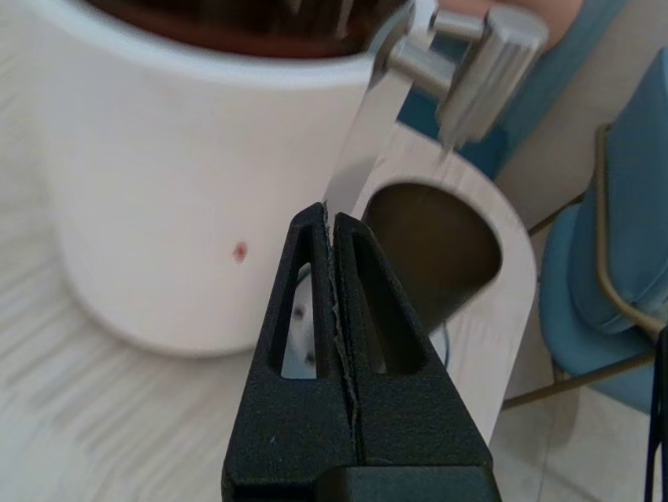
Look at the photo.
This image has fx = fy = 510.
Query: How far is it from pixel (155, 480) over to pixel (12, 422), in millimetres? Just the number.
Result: 98
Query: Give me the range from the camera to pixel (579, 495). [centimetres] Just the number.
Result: 124.1
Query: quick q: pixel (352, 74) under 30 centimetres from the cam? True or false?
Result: true
